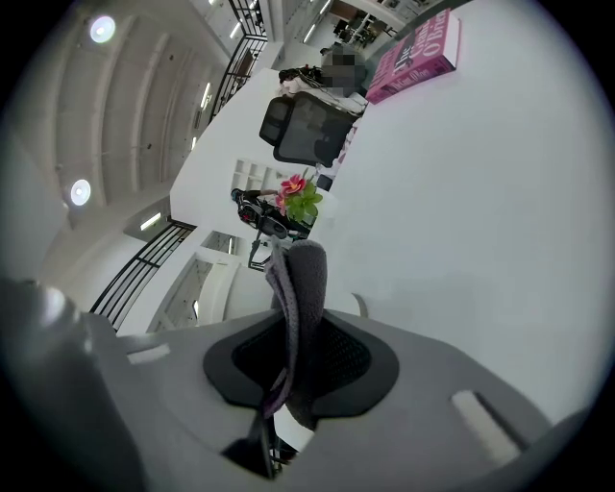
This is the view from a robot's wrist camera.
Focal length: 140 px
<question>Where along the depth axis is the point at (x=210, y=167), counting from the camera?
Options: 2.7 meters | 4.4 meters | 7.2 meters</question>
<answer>2.7 meters</answer>
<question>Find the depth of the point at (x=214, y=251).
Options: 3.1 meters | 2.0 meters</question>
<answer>3.1 meters</answer>
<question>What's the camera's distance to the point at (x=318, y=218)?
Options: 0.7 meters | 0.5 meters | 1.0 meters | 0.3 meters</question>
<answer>0.5 meters</answer>
